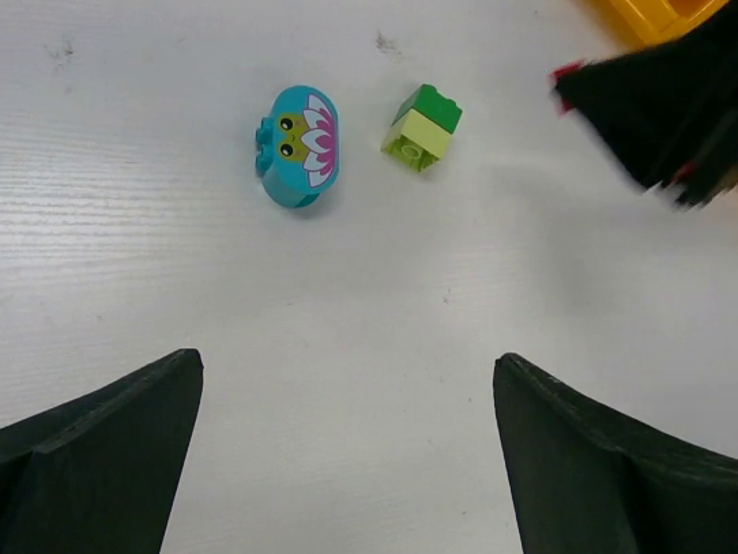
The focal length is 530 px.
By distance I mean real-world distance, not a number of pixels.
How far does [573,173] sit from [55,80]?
35.0 centimetres

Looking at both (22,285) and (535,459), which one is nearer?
(535,459)

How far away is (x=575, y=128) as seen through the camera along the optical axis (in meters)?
0.420

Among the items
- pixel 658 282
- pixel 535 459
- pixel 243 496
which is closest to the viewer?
pixel 535 459

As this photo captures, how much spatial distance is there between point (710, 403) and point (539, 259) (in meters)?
0.205

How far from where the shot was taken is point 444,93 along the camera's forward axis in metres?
0.377

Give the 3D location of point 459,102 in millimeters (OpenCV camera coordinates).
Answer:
(64, -123, 381)

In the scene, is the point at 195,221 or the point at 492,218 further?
the point at 492,218

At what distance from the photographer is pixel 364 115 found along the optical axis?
1.150 ft

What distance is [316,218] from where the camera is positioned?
328mm

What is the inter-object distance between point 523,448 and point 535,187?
1.016 ft

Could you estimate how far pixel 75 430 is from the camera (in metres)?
0.087

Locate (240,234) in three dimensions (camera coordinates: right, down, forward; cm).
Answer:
(-7.4, -2.4, 30.8)

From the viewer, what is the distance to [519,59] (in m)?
0.408

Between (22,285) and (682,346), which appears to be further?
(682,346)

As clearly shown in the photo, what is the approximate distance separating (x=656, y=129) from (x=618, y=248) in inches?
7.94

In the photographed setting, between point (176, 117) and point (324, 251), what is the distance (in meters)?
0.113

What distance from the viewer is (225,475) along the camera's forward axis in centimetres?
28.6

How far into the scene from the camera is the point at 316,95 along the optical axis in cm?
30.5

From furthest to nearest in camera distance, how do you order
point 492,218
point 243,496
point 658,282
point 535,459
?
point 658,282, point 492,218, point 243,496, point 535,459

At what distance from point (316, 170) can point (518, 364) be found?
0.198m

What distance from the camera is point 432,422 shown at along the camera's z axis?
1.109 feet

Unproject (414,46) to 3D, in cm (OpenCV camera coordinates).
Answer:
(3.1, -15.8, 37.3)
